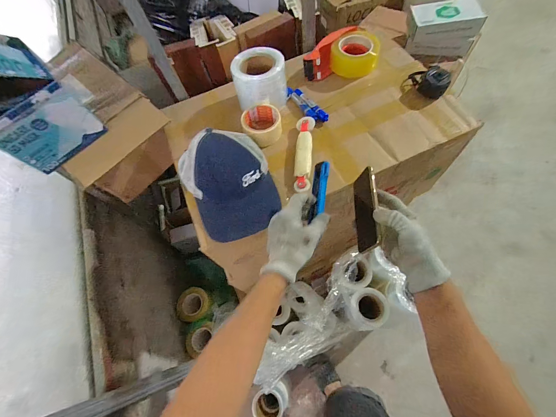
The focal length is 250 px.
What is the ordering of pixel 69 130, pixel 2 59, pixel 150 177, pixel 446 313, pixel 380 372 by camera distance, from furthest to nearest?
pixel 380 372 → pixel 150 177 → pixel 69 130 → pixel 2 59 → pixel 446 313

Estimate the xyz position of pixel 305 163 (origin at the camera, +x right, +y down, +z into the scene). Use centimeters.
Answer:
(6.0, -9.7, 54.1)

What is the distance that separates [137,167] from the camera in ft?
2.397

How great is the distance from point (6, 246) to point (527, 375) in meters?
1.890

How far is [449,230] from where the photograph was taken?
1383 mm

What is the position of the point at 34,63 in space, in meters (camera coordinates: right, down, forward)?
(-0.463, -0.277, 0.478)

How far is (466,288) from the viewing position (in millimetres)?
1313

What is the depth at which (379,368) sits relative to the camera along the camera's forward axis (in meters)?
1.143

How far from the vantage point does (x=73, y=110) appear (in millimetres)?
515

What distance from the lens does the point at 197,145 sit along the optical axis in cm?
50.4

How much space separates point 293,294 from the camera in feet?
3.351

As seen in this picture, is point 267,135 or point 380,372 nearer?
point 267,135

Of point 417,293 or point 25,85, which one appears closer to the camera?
point 417,293

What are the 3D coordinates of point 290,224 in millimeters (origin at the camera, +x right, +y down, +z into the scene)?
(18, 23, 365)

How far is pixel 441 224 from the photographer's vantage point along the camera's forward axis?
141.6cm

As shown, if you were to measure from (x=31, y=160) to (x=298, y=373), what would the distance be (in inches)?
47.73

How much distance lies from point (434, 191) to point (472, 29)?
82.0 centimetres

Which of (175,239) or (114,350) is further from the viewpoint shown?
(175,239)

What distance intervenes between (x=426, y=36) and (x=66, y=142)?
1.630 metres

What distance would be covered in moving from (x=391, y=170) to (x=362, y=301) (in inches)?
19.77

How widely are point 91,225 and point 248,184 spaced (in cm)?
64.6

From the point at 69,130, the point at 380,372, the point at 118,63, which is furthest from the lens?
the point at 118,63

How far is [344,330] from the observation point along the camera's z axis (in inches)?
37.68
